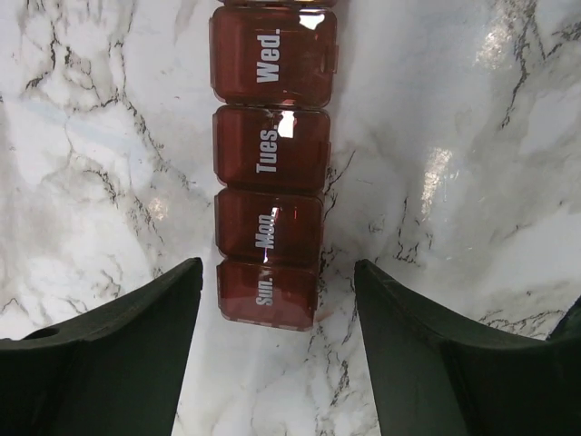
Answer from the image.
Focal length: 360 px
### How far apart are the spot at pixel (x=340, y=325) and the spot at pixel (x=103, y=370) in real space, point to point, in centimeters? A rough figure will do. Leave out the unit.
11

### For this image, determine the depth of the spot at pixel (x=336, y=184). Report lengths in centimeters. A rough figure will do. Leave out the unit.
14

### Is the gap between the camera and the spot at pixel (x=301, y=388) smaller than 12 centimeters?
No.

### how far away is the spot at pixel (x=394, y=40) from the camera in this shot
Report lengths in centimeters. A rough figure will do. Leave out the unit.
12

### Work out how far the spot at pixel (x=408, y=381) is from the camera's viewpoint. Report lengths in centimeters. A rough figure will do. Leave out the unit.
8

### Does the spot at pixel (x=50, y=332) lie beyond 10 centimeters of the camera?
No.

